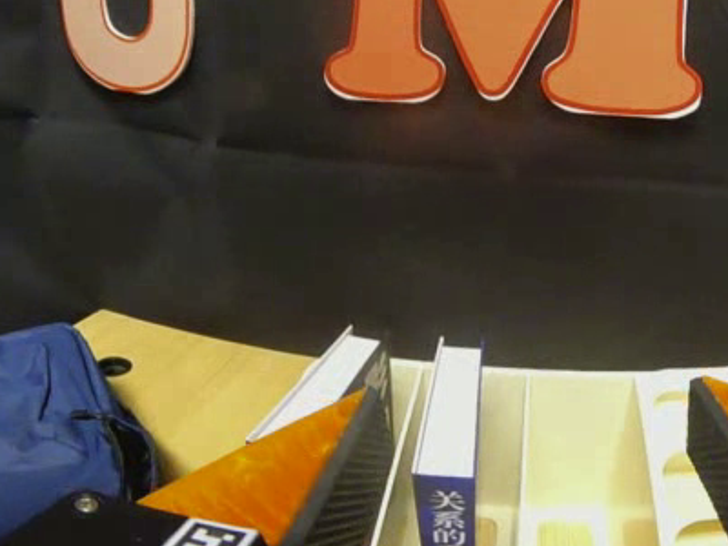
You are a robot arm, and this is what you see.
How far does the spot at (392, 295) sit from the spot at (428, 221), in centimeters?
Straight-line distance, the spot at (428, 221) to the spot at (392, 295): 12.8 cm.
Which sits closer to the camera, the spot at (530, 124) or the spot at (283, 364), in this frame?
Between the spot at (530, 124) and the spot at (283, 364), the one more in the foreground is the spot at (530, 124).
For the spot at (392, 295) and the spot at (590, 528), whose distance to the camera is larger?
Looking at the spot at (392, 295) and the spot at (590, 528), the one further back is the spot at (392, 295).
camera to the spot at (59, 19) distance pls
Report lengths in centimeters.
The camera is separated from the spot at (59, 19) by 62.7 cm.
